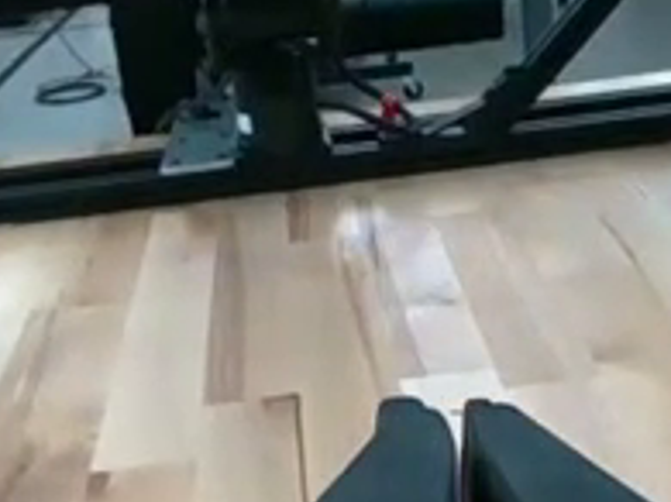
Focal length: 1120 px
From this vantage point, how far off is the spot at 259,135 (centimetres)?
The spot at 259,135 sits about 75.6cm away.
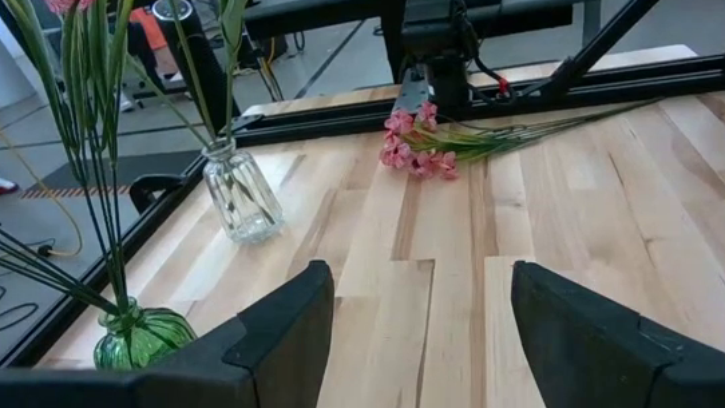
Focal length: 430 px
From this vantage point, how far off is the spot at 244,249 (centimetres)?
The spot at 244,249 sits about 48.4cm away.
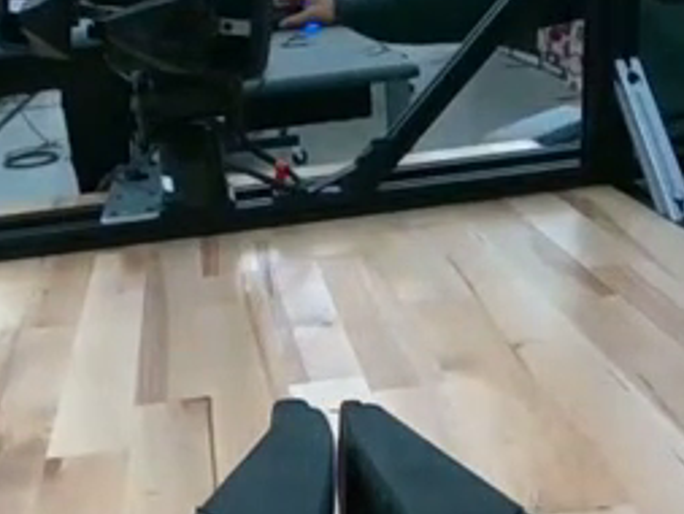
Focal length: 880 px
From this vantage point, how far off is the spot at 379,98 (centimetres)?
The spot at 379,98 sits about 114.9cm away.
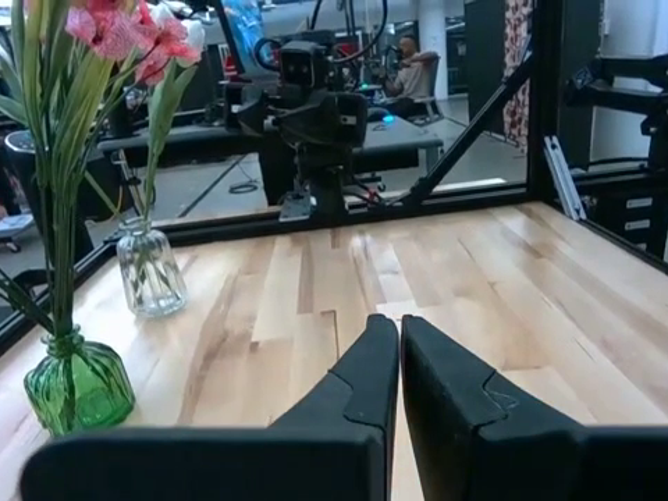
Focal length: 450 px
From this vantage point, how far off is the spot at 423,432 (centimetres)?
The spot at 423,432 sits about 8.0cm away.
